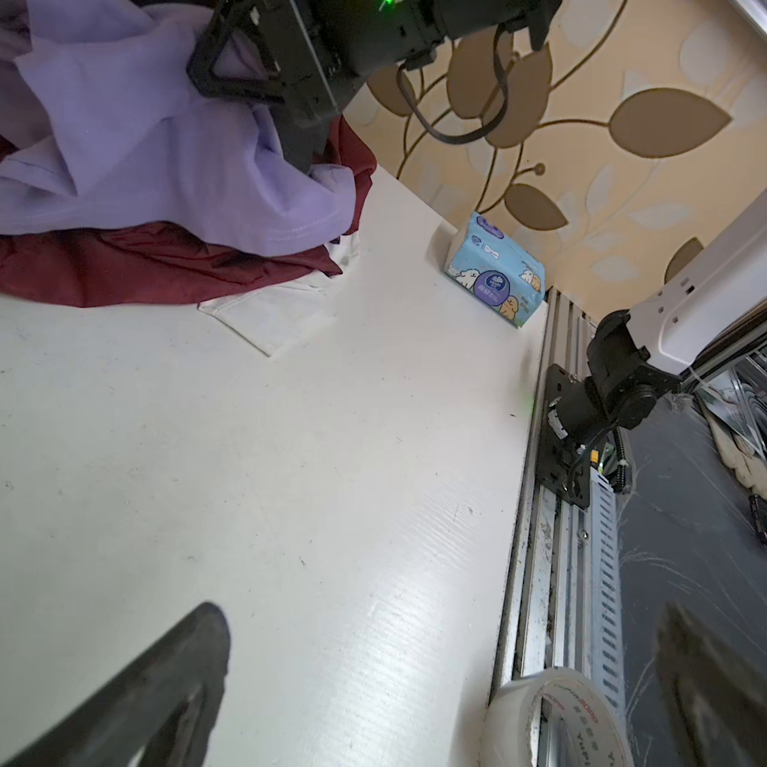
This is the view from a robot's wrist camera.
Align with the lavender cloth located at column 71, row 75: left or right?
Left

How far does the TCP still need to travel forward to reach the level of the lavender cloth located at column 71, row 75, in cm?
23.4 cm

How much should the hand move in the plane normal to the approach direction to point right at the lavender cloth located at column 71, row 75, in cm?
Left by 21.0 cm; up by 12.4 cm

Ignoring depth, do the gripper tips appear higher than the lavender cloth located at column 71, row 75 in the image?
No

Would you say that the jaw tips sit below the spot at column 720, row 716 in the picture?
No

